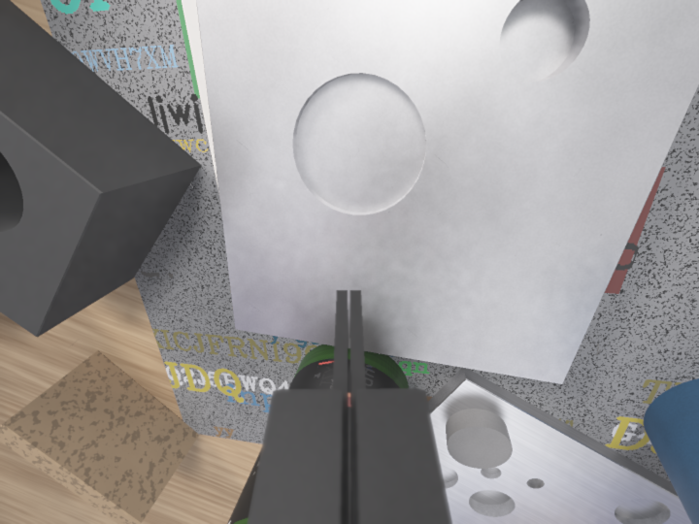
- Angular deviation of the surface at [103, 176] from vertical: 0°
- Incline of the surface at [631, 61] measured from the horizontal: 0°
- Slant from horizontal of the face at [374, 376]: 90°
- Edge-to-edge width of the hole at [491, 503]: 2.8 centimeters
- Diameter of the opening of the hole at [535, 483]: 1.0 centimeters
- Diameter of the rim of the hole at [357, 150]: 5.4 centimeters
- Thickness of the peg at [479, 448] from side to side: 3.3 centimeters
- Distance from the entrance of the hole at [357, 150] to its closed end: 0.4 centimeters
